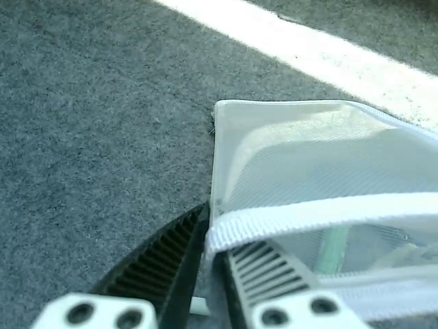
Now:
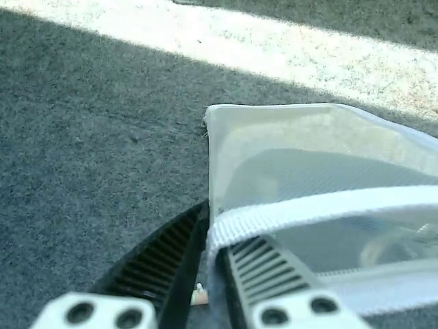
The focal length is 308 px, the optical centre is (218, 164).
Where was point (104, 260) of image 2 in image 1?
hidden
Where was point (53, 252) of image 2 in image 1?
[102, 223]
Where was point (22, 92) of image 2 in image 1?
[115, 65]
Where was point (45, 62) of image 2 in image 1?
[144, 43]
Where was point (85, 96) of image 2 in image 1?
[174, 82]
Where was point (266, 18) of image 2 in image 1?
[366, 51]
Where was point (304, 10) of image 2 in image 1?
[405, 51]
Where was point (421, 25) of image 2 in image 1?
out of view
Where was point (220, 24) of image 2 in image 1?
[320, 46]
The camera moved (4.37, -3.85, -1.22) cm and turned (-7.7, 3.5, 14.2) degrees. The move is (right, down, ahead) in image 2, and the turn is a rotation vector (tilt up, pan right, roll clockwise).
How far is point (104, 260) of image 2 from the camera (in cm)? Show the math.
Match in image 1: hidden, so can't triangulate
Estimated depth ≈ 27.7 cm
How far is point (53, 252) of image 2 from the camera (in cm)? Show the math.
Match in image 1: (102, 223)
Lens distortion: small
Without the rotation = (102, 223) rotated by (7.7, -3.5, -14.2) degrees = (96, 211)
Disparity in x = 96 - 53 = 43 px
Pixels from centre = 96 - 218 = -122 px
Depth = (focal length * move right - pixels from centre * move ahead) / disparity = (308 * 4.37 - (-122) * (-1.22)) / 43 = (1345.96 - 148.84) / 43 = 1197.12 / 43 = 27.8 cm
